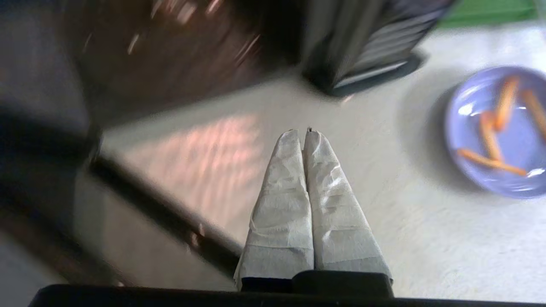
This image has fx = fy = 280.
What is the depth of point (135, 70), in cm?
40.4
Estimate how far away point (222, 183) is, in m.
0.416
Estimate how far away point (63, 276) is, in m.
0.398
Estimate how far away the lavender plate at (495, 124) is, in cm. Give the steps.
Physical size ≈ 19.3 cm
Endpoints: (495, 67), (495, 192)
Size in pixels = 192 - 67 = 125 px
Depth = focal length × physical size / size in pixels = 280 × 19.3 / 125 = 43.2 cm
